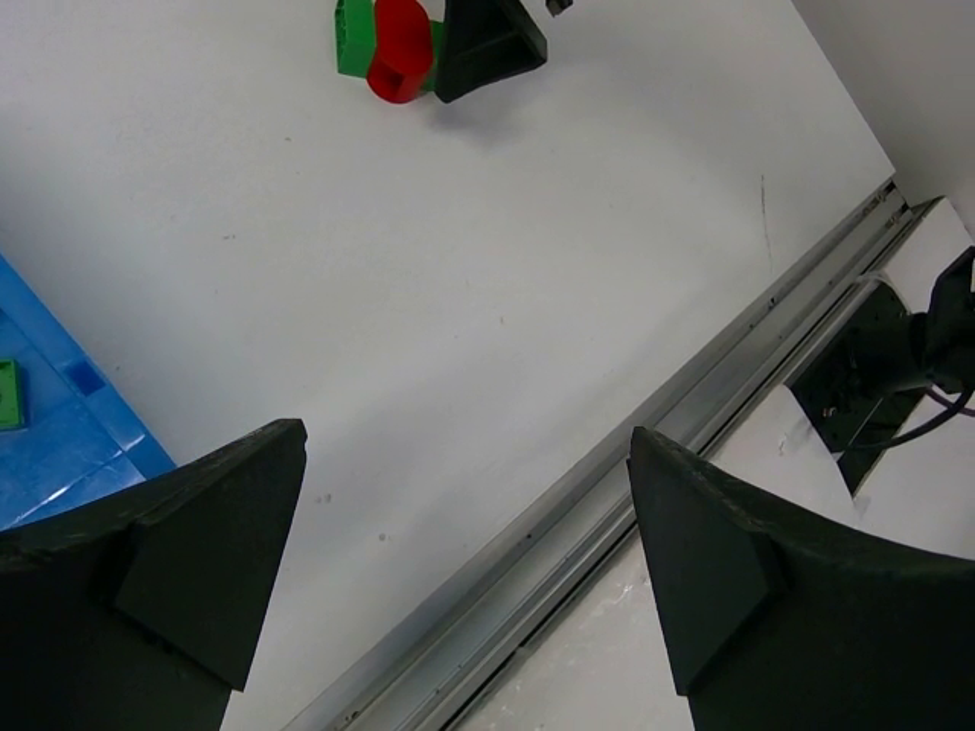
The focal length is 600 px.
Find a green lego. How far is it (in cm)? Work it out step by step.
Position in the image: (11, 414)
Opposite edges: (12, 361), (12, 428)
Size in pixels = 428 - 361 = 67 px
Physical size ≈ 3.1 cm
Distance = focal length · physical size / size in pixels = 600 · 3.1 / 67 = 27.8 cm
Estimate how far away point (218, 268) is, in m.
0.341
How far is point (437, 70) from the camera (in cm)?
36.7
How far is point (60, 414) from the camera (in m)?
0.290
